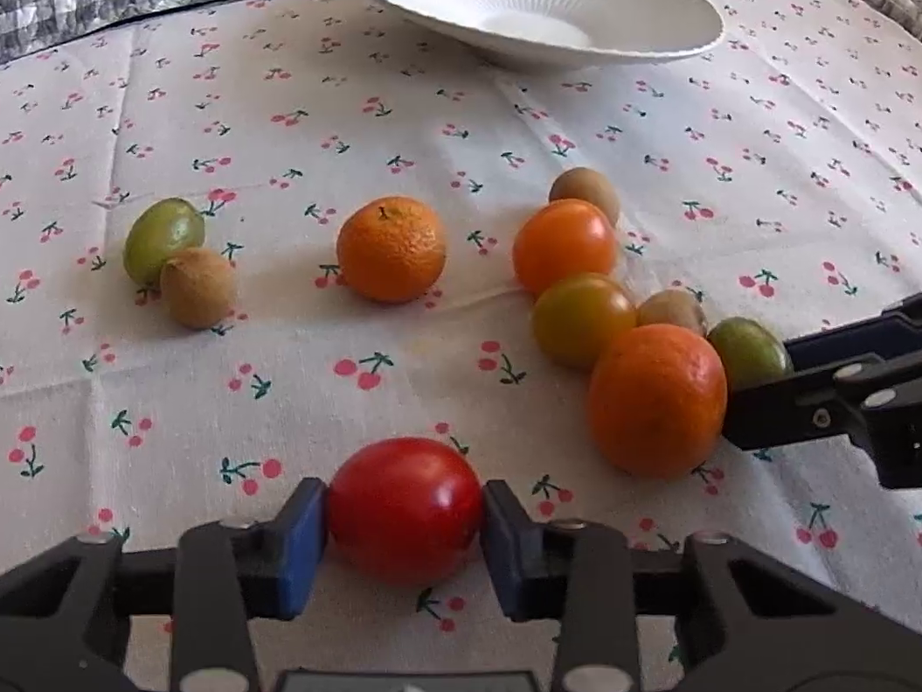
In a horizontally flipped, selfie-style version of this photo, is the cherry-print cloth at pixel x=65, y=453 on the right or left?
right
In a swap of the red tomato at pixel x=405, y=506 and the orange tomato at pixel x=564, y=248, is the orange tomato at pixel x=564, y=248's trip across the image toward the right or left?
left
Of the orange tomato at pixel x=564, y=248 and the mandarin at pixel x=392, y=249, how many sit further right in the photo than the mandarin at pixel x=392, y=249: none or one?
one
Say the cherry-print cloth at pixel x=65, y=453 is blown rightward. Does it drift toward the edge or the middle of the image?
the middle
